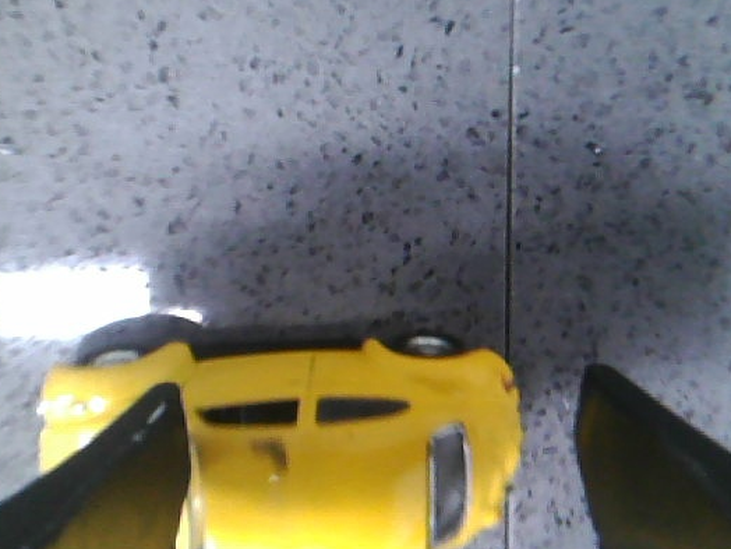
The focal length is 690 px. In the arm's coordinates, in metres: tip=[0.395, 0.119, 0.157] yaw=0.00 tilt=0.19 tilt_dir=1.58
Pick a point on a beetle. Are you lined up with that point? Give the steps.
Beetle: at (341, 472)
Going straight down, the gripper lands at: (393, 397)
Error right in the image ~ -0.009 m
Error up in the image ~ -0.008 m
Image right, in the arm's axes = (cos(yaw), sin(yaw)) = (cos(0.00), sin(0.00)) = (1.000, 0.000)
Image up, in the arm's axes = (-sin(yaw), cos(yaw)) = (0.000, 1.000)
Move = error right * image right + error up * image up = -0.009 * (1.000, 0.000) + (-0.008) * (0.000, 1.000) = (-0.009, -0.008) m
Goal = tip + move = (0.395, 0.119) + (-0.009, -0.008) = (0.386, 0.111) m
Distance to move = sqrt((-0.009)**2 + (-0.008)**2) = 0.012 m
Lined up (within 0.02 m)? 0.012 < 0.02, so yes
